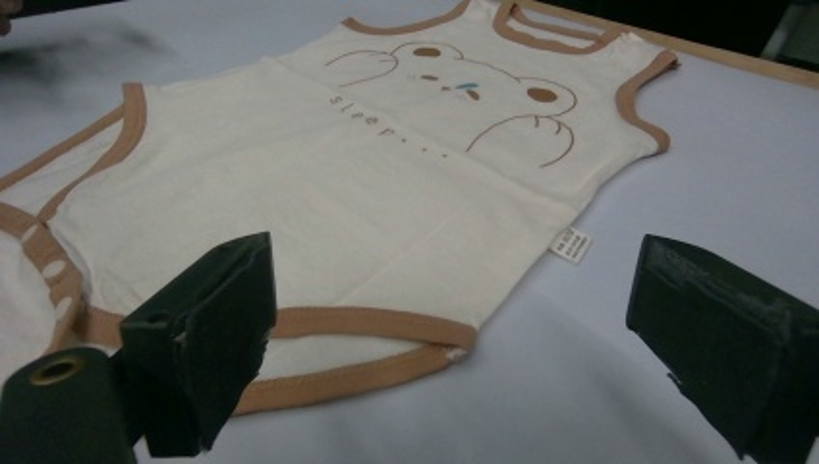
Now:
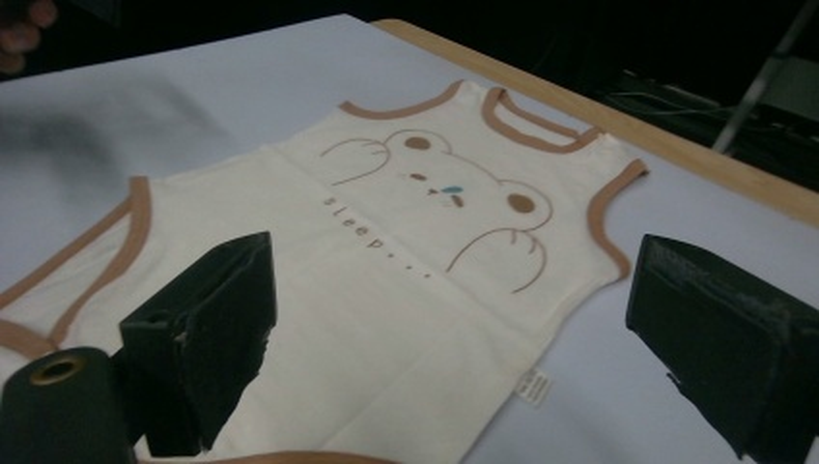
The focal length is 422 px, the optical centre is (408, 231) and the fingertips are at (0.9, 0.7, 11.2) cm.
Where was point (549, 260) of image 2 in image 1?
[578, 138]
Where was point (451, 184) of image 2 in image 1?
[464, 82]
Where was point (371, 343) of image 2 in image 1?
[387, 212]
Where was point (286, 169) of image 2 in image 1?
[289, 76]
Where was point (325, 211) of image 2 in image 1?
[331, 108]
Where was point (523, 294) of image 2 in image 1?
[552, 167]
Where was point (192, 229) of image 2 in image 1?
[189, 127]
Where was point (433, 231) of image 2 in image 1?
[449, 119]
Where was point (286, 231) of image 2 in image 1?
[291, 124]
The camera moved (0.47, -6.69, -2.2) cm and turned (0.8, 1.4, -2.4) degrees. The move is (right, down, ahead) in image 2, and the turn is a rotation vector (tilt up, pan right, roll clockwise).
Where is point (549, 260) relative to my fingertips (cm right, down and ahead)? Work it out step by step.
Match in image 1: (578, 138)
Lens distortion: small
With the camera's turn undone = (578, 138) rotated by (-0.8, -1.4, 2.4) degrees = (569, 152)
Shift in y = 152 - 260 = -108 px
Pixels from centre = 152 - 231 = -79 px
Depth = (focal length · move down - pixels from centre · move ahead) / shift = (422 · (-6.69) - (-79) · (-2.2)) / (-108) = (-2823.18 - 173.8) / (-108) = -2996.98 / (-108) = 27.7 cm
Right of the camera = (x - centre x) · depth / focal length = (549 - 408) · 27.7 / 422 = 9.3 cm
Down from the camera = (y - centre y) · depth / focal length = (260 - 231) · 27.7 / 422 = 1.9 cm
Offset = (right, down, depth) - fingertips = (9.3, 1.9, 27.7) - (0.9, 0.7, 11.2) = (8.4, 1.2, 16.5) cm
Would closing now pinch that exact spot? no
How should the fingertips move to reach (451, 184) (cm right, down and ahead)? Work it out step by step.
Match in image 1: (464, 82)
Lens distortion: small
With the camera's turn undone = (464, 82) rotated by (-0.8, -1.4, 2.4) degrees = (459, 91)
Shift in y = 91 - 184 = -93 px
Pixels from centre = 91 - 231 = -140 px
Depth = (focal length · move down - pixels from centre · move ahead) / shift = (422 · (-6.69) - (-140) · (-2.2)) / (-93) = (-2823.18 - 308) / (-93) = -3131.18 / (-93) = 33.7 cm
Right of the camera = (x - centre x) · depth / focal length = (451 - 408) · 33.7 / 422 = 3.4 cm
Down from the camera = (y - centre y) · depth / focal length = (184 - 231) · 33.7 / 422 = -3.8 cm
Offset = (right, down, depth) - fingertips = (3.4, -3.8, 33.7) - (0.9, 0.7, 11.2) = (2.5, -4.5, 22.5) cm
Would closing now pinch that exact spot? no
